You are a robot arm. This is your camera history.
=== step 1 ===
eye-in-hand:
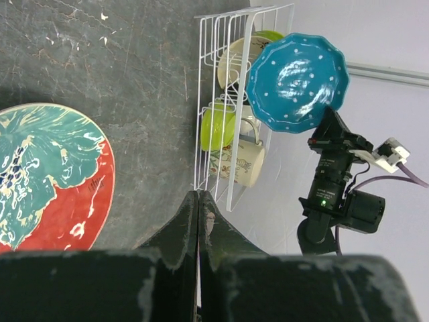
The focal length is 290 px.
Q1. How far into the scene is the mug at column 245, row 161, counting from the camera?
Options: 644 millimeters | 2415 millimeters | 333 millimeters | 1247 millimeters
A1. 644 millimeters

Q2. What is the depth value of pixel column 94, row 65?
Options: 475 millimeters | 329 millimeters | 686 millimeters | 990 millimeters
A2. 329 millimeters

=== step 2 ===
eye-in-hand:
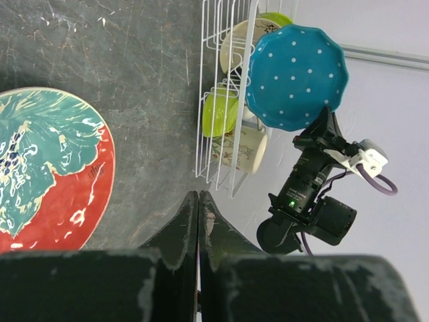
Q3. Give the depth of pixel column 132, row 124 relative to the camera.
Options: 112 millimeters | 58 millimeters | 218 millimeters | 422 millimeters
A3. 422 millimeters

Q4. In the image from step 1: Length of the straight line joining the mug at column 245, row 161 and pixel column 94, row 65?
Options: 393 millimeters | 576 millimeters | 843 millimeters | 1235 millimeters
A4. 393 millimeters

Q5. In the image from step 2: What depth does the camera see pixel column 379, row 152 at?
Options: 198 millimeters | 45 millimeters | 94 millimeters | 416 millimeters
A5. 416 millimeters

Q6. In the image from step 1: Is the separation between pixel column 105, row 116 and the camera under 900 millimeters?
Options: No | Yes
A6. Yes

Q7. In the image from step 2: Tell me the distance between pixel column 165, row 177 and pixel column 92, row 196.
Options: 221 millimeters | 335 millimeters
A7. 221 millimeters

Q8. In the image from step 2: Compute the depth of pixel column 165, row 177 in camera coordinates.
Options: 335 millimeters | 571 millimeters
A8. 571 millimeters

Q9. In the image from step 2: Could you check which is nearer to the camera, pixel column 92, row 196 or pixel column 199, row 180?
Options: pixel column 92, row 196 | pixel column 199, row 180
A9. pixel column 92, row 196

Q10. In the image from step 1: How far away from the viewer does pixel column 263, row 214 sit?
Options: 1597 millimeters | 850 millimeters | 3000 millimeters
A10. 850 millimeters

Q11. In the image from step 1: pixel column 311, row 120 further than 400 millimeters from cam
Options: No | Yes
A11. Yes

